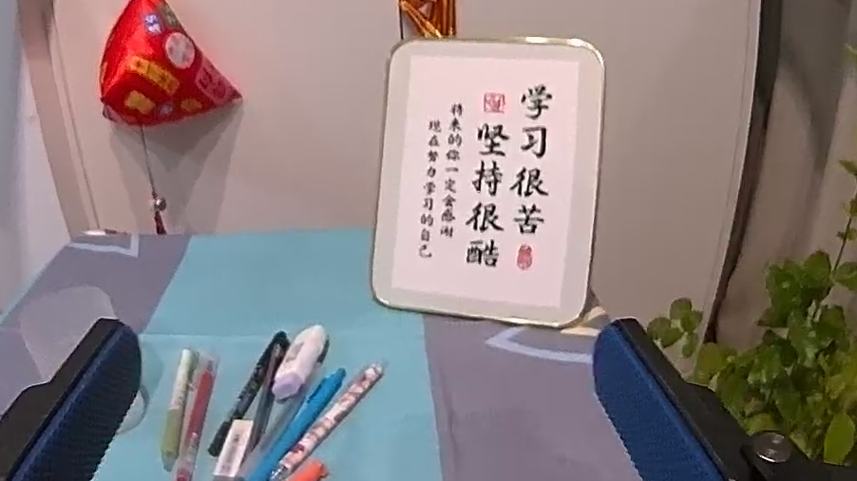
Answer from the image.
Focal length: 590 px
1. The framed white calligraphy board at (492, 129): how wide (centimeters)? Digits only.
19.0
2. Report the point-to-point distance between the framed white calligraphy board at (492, 129) and the red-patterned pen at (207, 369). Measure in centimeters. Digits only.
31.2
3. What distance is the framed white calligraphy board at (492, 129) from the camera at (centimeters)? Digits only.
49.4
